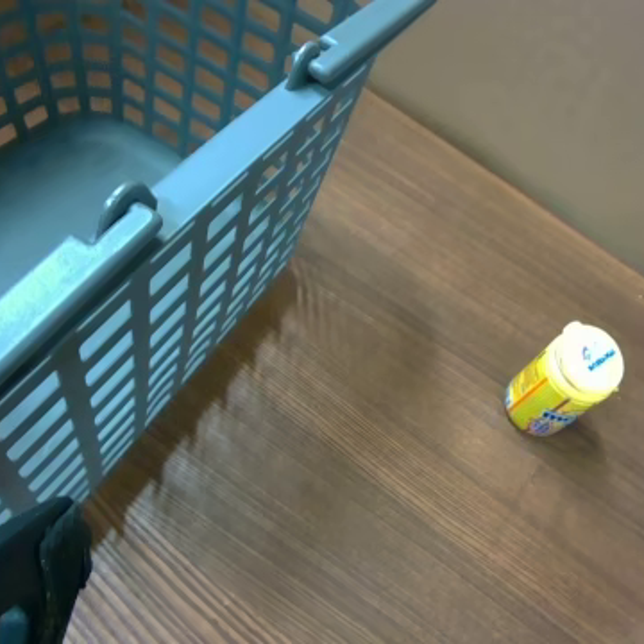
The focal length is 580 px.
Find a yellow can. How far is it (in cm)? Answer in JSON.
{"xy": [575, 374], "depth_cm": 41.3}
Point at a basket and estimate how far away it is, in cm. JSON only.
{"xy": [58, 211], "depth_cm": 44.4}
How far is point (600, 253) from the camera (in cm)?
63.7
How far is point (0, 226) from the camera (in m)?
0.423
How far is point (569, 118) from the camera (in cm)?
59.1
